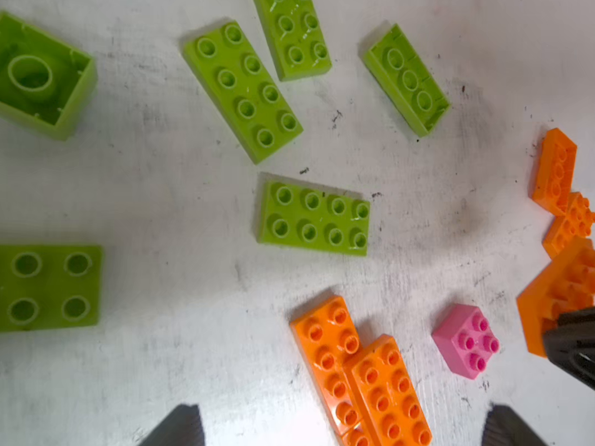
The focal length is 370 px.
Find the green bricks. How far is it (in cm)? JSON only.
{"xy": [243, 90], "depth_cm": 19.0}
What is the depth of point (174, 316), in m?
0.173
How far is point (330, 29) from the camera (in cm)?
22.9
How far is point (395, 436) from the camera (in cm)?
19.9
